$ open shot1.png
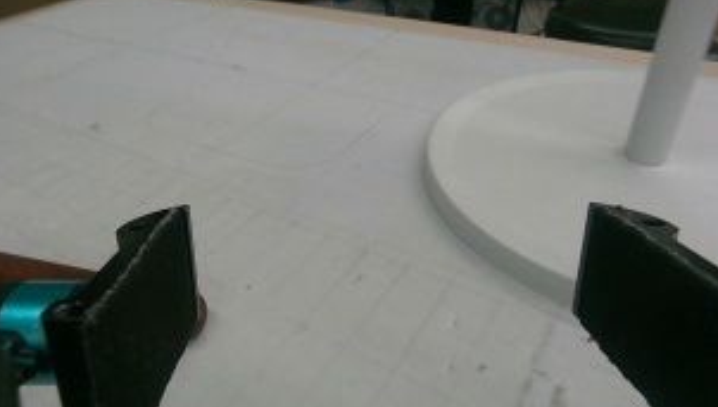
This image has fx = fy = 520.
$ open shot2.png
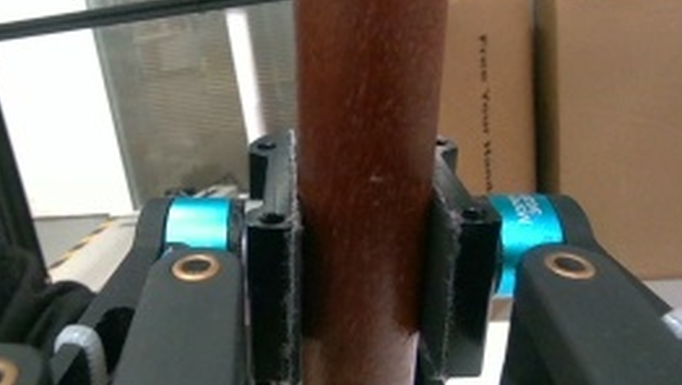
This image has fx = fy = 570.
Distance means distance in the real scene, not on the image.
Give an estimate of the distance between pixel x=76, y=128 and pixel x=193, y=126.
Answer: The direct distance between pixel x=76, y=128 and pixel x=193, y=126 works out to 65 cm.
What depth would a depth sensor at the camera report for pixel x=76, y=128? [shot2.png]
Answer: The distance from the camera to pixel x=76, y=128 comes out to 272 cm.
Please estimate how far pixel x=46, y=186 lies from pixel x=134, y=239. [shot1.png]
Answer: The Euclidean distance from pixel x=46, y=186 to pixel x=134, y=239 measures 23 cm.
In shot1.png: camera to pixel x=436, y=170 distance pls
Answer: From where the picture was taken, pixel x=436, y=170 is about 25 cm away.
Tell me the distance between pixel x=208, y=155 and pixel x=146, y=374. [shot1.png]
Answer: The real-world distance between pixel x=208, y=155 and pixel x=146, y=374 is approximately 23 cm.
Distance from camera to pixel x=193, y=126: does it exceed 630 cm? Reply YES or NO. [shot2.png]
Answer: NO
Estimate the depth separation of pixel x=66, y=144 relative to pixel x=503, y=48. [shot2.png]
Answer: Behind pixel x=503, y=48, at a greater camera distance, sits pixel x=66, y=144, by 123 cm.
